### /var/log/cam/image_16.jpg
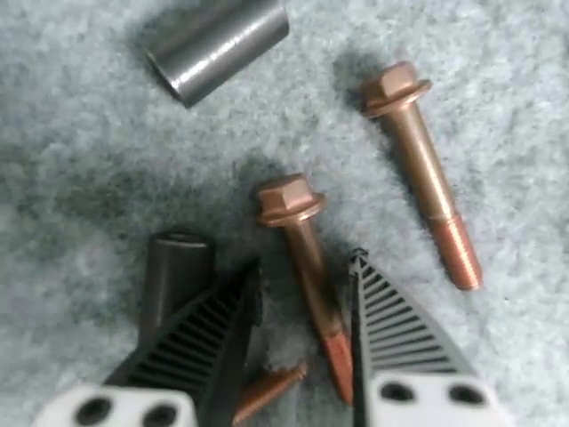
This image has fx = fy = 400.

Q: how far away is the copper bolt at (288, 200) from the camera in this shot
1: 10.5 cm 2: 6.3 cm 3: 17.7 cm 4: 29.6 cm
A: 1
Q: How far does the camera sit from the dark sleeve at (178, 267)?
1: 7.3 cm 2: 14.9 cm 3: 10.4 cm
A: 3
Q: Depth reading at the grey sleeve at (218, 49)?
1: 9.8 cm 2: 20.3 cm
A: 1
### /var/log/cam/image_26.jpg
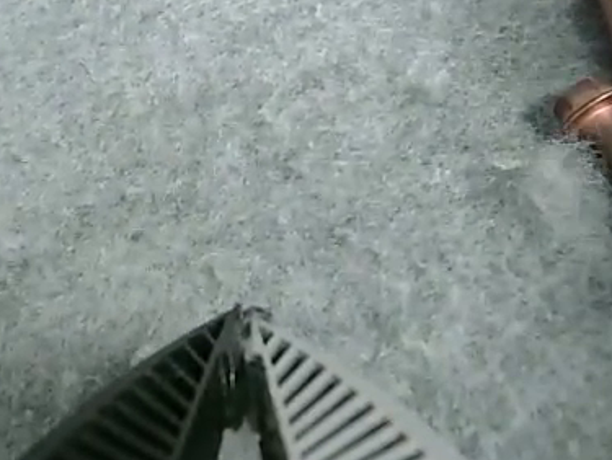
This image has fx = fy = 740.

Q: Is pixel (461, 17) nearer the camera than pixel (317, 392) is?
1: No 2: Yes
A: 1
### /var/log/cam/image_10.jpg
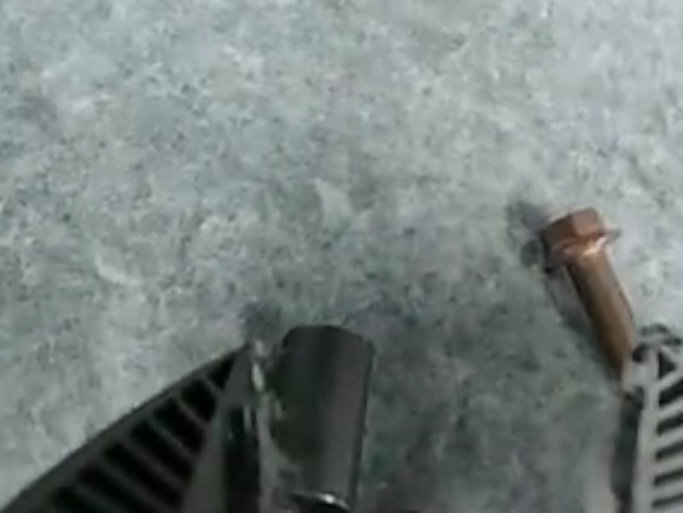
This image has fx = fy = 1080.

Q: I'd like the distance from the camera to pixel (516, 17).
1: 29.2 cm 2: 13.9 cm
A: 1
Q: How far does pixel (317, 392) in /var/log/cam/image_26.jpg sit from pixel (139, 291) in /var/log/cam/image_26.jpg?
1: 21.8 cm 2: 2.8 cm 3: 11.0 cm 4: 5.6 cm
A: 3
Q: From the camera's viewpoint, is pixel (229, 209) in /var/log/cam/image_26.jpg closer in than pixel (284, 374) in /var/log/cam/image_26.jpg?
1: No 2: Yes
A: 1
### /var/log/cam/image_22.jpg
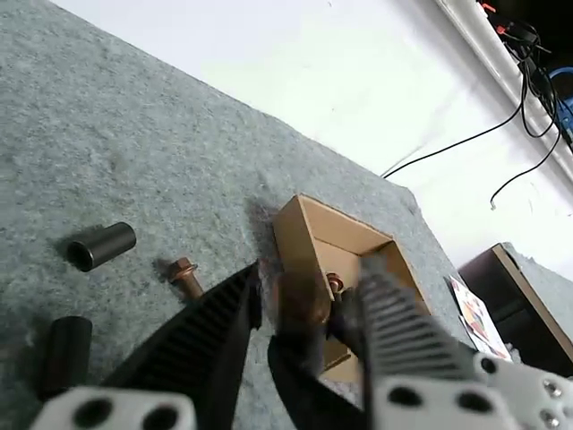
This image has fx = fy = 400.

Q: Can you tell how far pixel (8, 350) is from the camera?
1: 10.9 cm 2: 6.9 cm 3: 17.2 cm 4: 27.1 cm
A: 3
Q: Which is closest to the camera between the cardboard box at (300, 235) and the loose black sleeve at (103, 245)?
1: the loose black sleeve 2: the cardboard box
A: 1
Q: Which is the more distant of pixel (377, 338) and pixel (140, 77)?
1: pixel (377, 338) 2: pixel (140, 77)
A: 2
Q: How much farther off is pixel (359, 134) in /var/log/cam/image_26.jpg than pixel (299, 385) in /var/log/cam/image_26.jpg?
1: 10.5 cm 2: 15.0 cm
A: 1
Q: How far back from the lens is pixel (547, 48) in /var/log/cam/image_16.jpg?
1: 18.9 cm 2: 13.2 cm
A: 2
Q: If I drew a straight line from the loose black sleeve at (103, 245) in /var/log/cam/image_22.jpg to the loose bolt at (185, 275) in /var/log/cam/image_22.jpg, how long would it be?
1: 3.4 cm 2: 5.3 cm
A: 2
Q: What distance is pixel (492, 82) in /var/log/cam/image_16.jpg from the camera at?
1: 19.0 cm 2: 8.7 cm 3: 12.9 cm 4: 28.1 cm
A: 3
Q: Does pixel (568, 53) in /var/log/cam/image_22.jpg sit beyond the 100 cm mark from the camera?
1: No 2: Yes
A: 1
